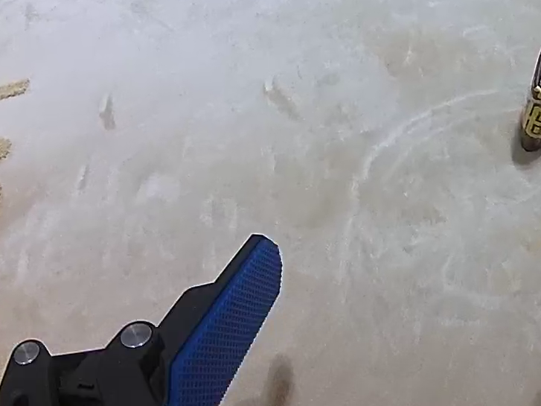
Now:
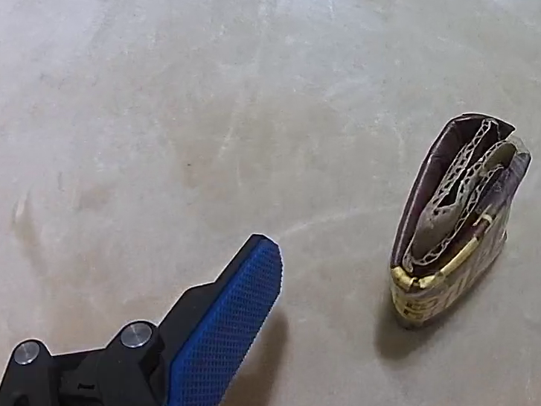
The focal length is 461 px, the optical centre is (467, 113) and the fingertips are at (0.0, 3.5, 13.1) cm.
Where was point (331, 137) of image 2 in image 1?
[472, 55]
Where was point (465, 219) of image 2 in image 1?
out of view
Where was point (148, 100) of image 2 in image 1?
[350, 31]
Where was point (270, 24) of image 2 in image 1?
out of view
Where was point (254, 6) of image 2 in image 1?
out of view
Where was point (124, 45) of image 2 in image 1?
[319, 0]
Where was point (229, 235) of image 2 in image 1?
[419, 99]
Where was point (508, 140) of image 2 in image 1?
out of view
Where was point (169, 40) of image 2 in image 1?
out of view
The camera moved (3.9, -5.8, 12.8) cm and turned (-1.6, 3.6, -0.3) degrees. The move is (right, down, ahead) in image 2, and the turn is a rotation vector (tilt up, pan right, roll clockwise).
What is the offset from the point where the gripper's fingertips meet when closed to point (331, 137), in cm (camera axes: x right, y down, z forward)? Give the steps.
Same point in image 1: (472, 55)
Lens distortion: small
With the camera's turn undone = (472, 55) rotated by (1.6, -3.6, 0.3) degrees = (443, 42)
Shift in x = 443 - 331 = 112 px
Pixels from centre = 443 - 467 = -24 px
Depth = (focal length * move right - pixels from centre * move ahead) / shift = (461 * 3.9 - (-24) * 12.8) / 112 = (1797.9 - (-307.2)) / 112 = 2105.1 / 112 = 18.8 cm
Right of the camera: about -5.7 cm
Down from the camera: about 1.0 cm
From the fingertips = (right, down, depth) - fingertips = (-5.7, 1.0, 18.8) - (0.0, 3.5, 13.1) = (-5.7, -2.5, 5.7) cm
Between the fingers? no
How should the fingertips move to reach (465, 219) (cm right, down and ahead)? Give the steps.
Same point in image 1: out of view, so can't triangulate
Estimated depth: about 11.8 cm
Right of the camera = (x - centre x) * depth / focal length = (465 - 467) * 11.8 / 461 = -0.1 cm
Down from the camera = (y - centre y) * depth / focal length = (219 - 113) * 11.8 / 461 = 2.7 cm
From the fingertips = (right, down, depth) - fingertips = (-0.1, 2.7, 11.8) - (0.0, 3.5, 13.1) = (-0.1, -0.8, -1.3) cm
Between the fingers? maybe
